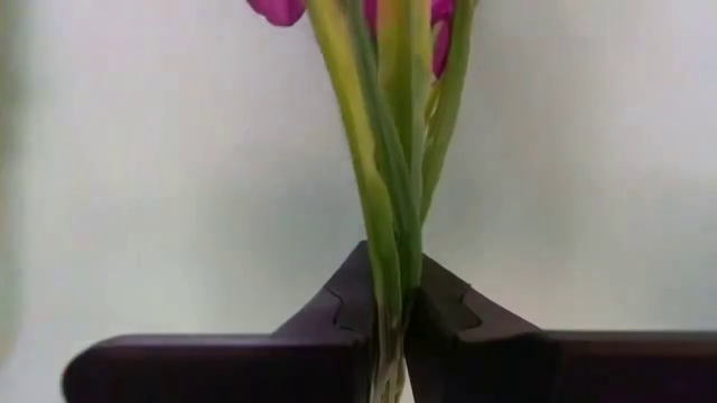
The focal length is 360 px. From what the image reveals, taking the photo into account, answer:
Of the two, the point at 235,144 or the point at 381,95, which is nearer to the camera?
the point at 381,95

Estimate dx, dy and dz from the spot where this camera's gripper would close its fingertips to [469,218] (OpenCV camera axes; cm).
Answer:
(2.8, -1.2, 1.6)

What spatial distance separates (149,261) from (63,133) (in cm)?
5.9

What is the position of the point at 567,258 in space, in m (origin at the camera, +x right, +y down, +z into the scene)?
(0.071, 0.020, 0.123)

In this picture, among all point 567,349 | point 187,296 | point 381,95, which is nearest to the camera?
point 567,349

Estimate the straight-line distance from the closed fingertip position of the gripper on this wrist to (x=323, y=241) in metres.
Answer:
0.03

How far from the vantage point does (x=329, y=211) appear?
0.13m

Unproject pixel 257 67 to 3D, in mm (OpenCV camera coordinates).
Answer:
(-35, -46, 127)

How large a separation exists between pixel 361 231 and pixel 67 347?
133mm

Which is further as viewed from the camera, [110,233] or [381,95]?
[110,233]

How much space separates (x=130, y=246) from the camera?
141 millimetres

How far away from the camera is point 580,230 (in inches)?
4.79

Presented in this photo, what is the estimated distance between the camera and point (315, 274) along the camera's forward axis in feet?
0.44

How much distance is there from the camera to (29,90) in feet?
0.45

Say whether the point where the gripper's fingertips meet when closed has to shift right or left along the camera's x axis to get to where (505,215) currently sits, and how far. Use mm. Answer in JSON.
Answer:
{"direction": "right", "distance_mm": 40}

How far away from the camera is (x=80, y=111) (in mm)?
136

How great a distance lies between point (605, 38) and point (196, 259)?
0.16m

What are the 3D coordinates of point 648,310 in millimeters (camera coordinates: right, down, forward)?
(99, 38, 122)

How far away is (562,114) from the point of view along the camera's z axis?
118 mm

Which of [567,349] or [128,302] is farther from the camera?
[128,302]

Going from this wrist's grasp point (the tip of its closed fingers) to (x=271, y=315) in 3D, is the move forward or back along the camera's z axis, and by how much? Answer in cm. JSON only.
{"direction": "forward", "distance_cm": 2.9}

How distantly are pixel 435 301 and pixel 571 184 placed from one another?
0.259ft

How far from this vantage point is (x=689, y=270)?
0.12 meters

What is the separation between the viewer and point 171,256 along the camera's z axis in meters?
0.14

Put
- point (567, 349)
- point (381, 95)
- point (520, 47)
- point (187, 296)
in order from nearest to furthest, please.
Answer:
point (567, 349) < point (381, 95) < point (520, 47) < point (187, 296)

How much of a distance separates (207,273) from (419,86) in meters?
0.10
